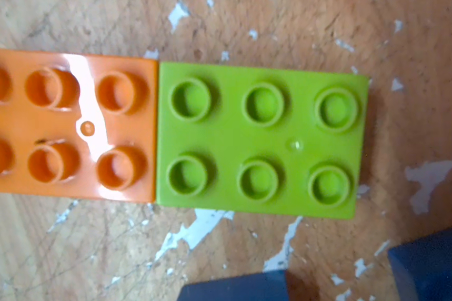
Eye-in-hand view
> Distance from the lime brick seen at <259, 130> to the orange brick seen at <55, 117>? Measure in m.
0.05 meters or so.
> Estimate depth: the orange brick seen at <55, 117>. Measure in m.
The depth is 0.09 meters.
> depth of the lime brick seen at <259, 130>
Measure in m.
0.08 meters from the camera.
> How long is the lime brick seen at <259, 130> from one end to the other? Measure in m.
That's around 0.05 meters.
